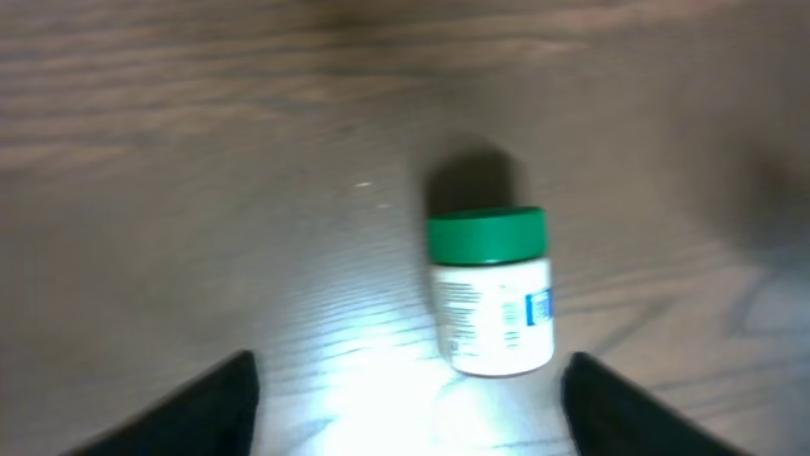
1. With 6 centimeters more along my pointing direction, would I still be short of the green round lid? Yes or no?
Yes
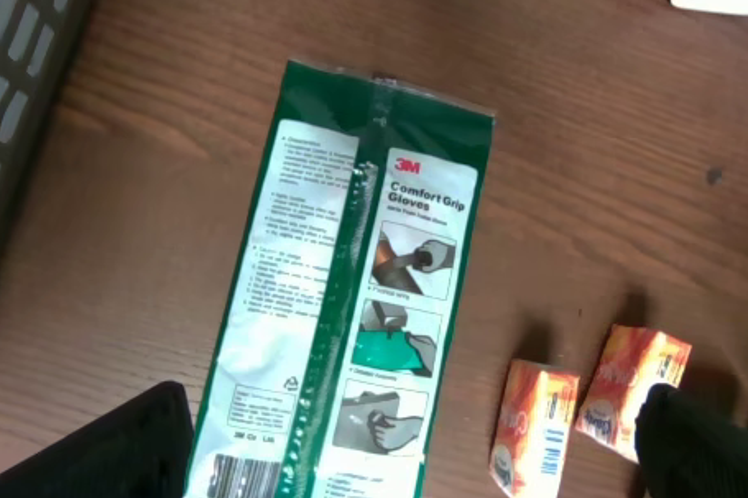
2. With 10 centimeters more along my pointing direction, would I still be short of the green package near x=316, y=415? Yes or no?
Yes
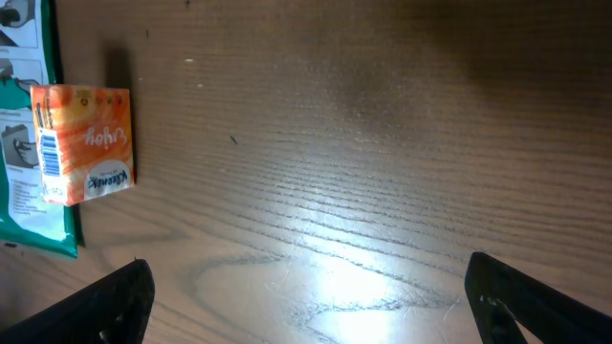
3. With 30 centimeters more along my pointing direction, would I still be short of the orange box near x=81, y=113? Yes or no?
No
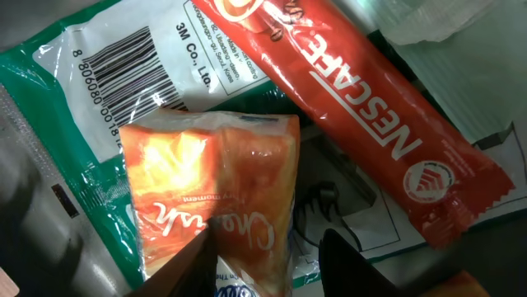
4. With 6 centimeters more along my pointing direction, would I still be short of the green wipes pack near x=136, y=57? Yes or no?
No
